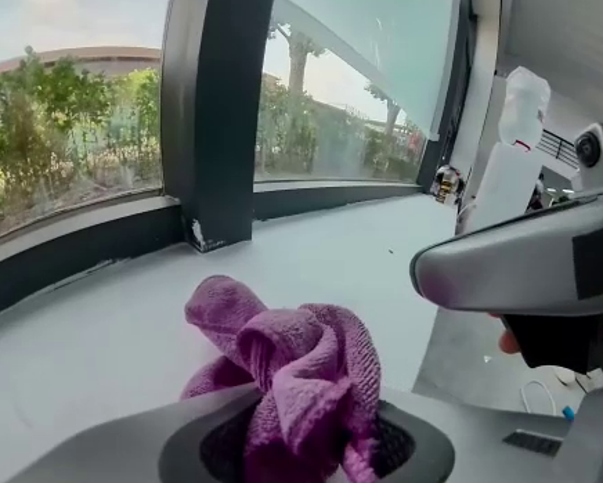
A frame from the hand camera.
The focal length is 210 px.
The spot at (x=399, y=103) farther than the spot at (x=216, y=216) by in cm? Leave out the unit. 56.8
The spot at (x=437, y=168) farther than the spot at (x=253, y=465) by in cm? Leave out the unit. 135.4
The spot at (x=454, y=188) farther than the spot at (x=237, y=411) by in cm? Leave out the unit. 113.2
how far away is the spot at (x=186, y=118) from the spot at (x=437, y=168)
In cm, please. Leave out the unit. 171.8
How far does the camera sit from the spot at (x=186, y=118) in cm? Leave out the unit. 18.6
